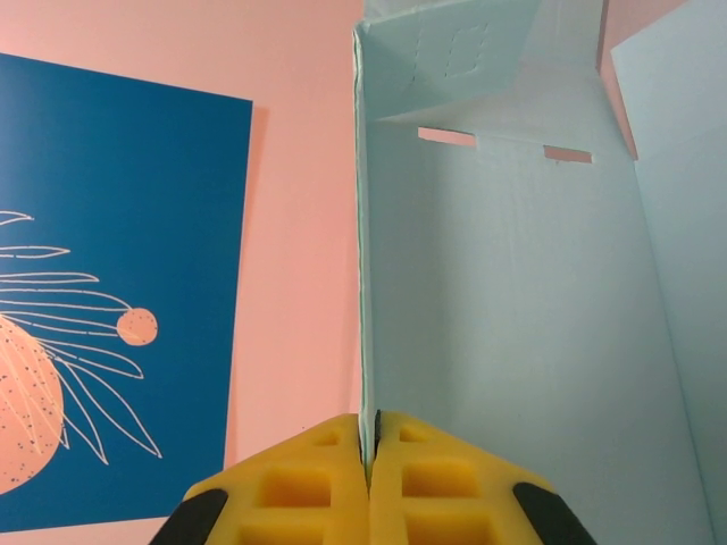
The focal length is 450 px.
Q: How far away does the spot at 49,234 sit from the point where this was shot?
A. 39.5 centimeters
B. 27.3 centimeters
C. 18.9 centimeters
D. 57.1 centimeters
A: A.
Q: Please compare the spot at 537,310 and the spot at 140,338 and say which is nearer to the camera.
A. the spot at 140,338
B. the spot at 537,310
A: B.
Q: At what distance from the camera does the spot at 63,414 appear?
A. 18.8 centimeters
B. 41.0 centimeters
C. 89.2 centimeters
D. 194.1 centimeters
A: B.
